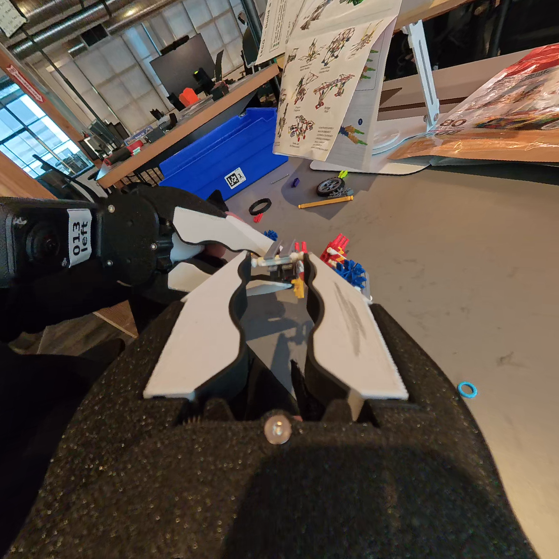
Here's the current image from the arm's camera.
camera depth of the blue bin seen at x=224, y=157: 47.8 cm.
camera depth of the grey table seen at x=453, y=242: 22.7 cm.
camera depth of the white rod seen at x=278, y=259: 14.4 cm.
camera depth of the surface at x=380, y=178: 34.7 cm.
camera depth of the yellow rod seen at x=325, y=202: 35.7 cm.
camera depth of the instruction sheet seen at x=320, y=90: 27.6 cm.
